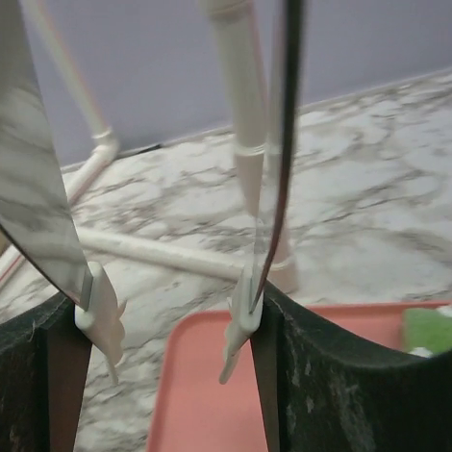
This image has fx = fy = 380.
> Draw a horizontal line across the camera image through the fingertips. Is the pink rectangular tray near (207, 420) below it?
Yes.
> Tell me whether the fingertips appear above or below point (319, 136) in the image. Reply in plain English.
In the image, the fingertips are below point (319, 136).
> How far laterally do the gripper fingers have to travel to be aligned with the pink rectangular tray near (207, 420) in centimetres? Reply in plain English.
Roughly 2.0 cm to the right.
